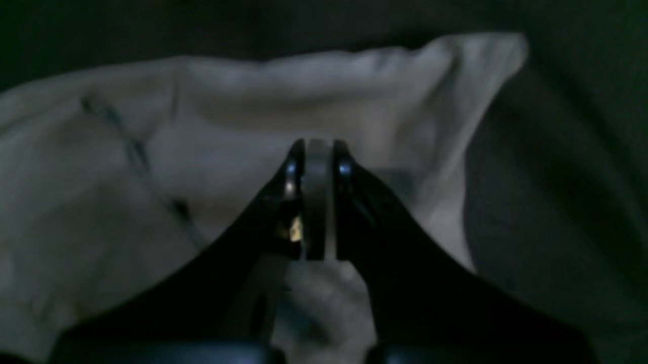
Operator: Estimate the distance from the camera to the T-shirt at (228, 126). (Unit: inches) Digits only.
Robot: 5.7
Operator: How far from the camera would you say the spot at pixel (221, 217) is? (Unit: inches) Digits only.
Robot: 6.0
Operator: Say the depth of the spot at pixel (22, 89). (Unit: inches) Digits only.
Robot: 5.9
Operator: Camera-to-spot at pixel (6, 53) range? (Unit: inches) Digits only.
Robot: 5.9
